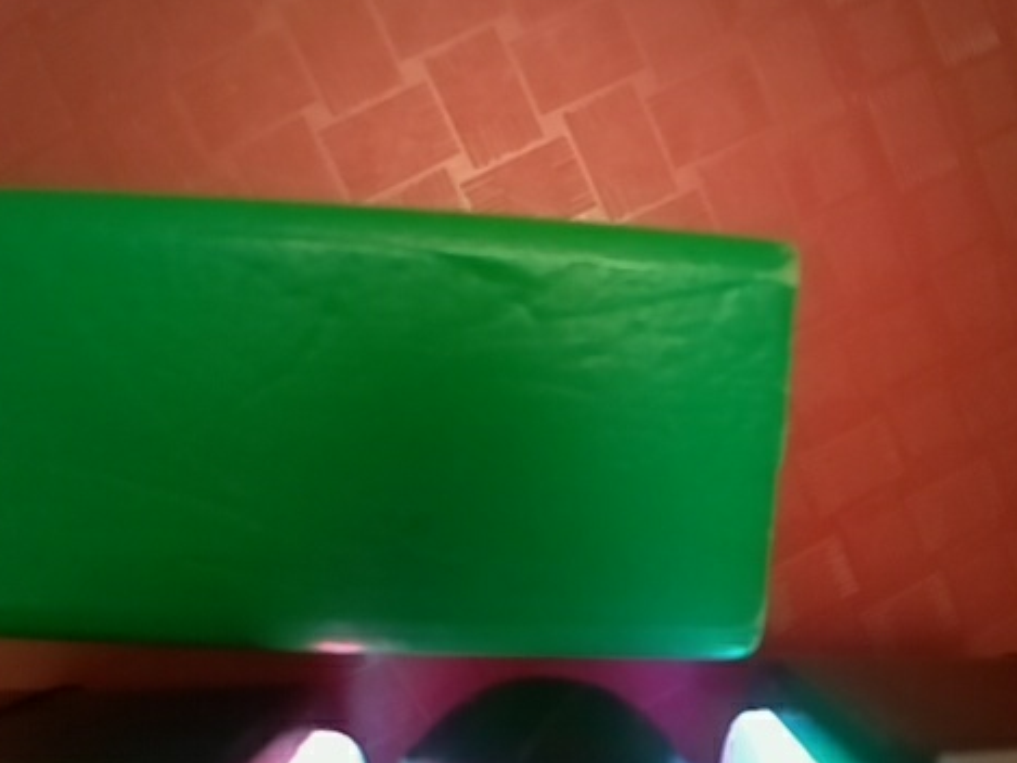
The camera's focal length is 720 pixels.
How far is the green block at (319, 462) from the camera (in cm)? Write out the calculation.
Physical size ≈ 2.8 cm
Edges: (311, 646), (331, 208)
Size in the image = √((331 − 311)² + (646 − 208)²) = 438 px
Distance = focal length × physical size ÷ size in the image = 720 × 2.8 ÷ 438 = 4.6 cm
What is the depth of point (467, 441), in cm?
4.6
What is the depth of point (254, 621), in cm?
4.6
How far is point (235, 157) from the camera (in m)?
0.05
